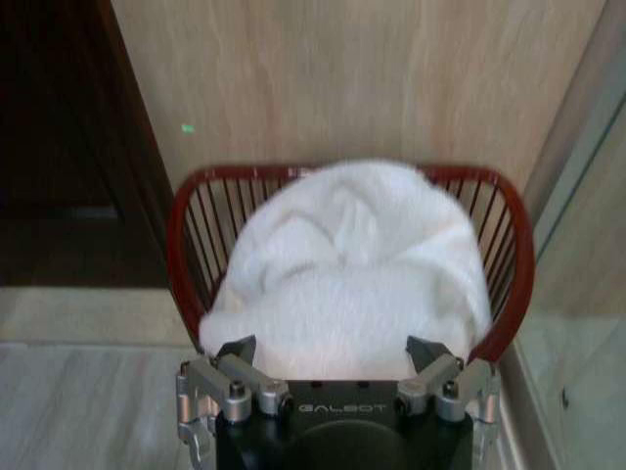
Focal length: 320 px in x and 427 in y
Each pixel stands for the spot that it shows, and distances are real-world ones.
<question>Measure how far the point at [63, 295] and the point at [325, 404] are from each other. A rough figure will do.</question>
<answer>About 92 centimeters apart.</answer>
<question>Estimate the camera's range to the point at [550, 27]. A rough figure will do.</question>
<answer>Looks like 34 centimeters.</answer>
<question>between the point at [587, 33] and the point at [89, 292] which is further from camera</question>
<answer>The more distant is the point at [89, 292].</answer>
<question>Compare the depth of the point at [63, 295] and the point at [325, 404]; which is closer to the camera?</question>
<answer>Pretty sure it's the point at [325, 404].</answer>
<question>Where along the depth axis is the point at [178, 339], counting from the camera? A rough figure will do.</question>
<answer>The depth is 73 centimeters.</answer>
